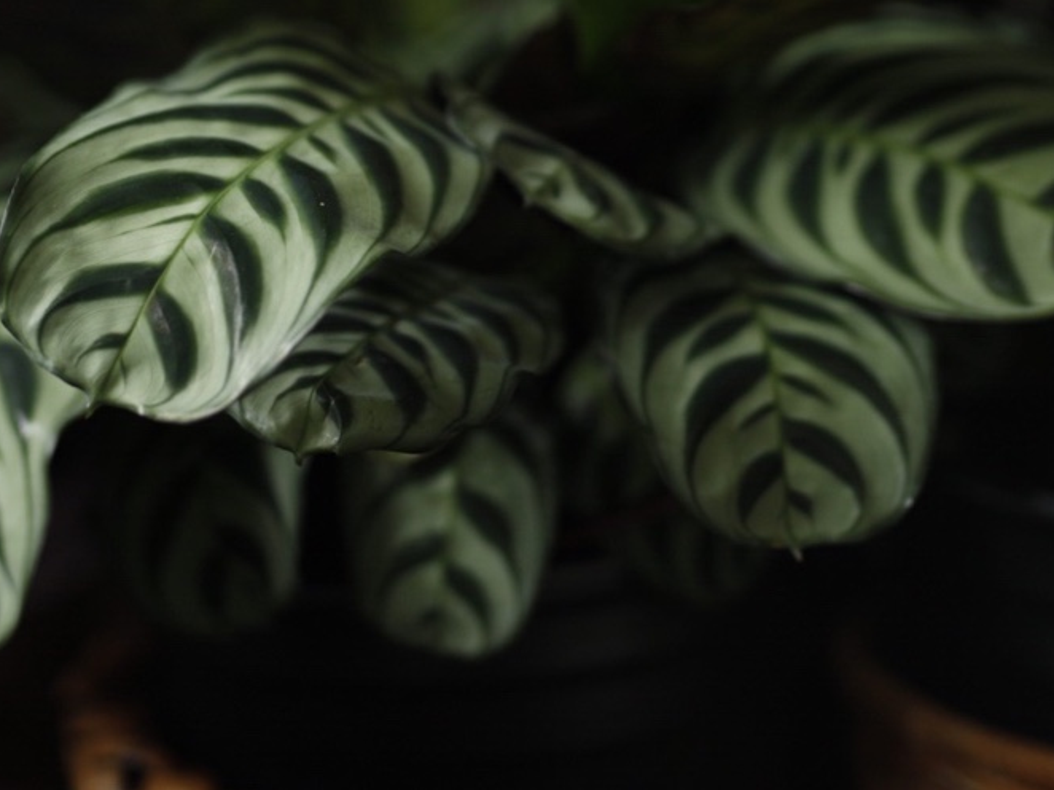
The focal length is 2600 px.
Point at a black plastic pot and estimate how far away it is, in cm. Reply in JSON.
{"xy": [554, 744], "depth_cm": 53.3}
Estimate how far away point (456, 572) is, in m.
0.481
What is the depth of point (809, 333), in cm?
46.6
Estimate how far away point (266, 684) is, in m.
0.538
